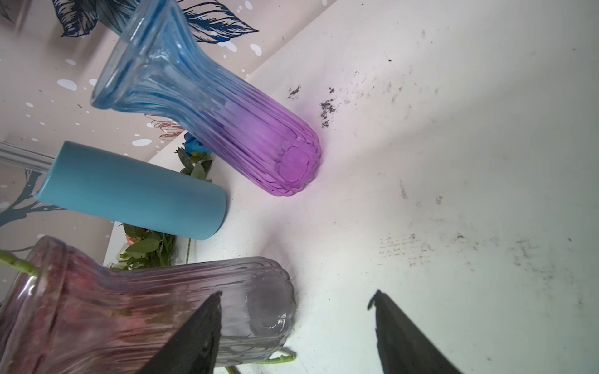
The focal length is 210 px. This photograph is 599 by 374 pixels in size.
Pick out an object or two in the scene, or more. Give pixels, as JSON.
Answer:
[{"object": "ribbed pink-grey glass vase", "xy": [136, 308]}]

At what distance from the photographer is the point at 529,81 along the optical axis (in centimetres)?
18.8

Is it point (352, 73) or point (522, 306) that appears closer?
point (522, 306)

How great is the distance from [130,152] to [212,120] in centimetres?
71.0

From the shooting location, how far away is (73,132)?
0.609 m

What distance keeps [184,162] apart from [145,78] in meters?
0.355

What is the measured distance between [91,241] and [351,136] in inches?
36.41

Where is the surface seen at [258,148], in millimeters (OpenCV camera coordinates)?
(-41, -34, 218)

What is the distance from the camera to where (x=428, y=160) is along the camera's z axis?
0.711 ft

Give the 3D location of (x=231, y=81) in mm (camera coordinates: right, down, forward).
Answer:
(-61, -87, 191)

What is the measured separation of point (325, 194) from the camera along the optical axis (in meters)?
0.274

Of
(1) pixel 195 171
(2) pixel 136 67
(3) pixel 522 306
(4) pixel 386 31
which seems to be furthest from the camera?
(1) pixel 195 171

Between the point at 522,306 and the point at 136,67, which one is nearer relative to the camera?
the point at 136,67

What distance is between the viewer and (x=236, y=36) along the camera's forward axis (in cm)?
44.4

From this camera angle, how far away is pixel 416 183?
0.216 m

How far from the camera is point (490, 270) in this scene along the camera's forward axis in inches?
6.55

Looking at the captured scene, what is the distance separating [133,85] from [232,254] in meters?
0.264

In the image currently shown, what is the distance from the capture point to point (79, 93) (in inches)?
20.27
